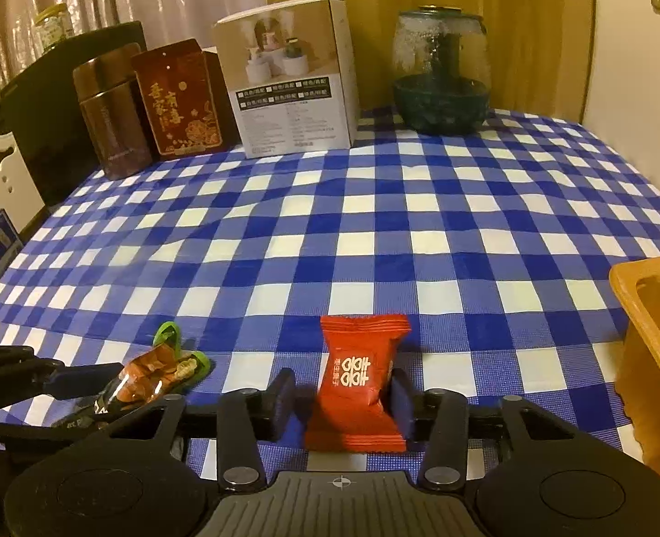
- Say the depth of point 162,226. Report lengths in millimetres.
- approximately 312 millimetres
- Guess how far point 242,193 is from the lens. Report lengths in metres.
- approximately 0.334 metres
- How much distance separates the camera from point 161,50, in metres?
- approximately 0.330 metres
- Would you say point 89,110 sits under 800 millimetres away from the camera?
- yep
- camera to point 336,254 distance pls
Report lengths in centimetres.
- approximately 24.7 centimetres
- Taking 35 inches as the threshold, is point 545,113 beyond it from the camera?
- nope
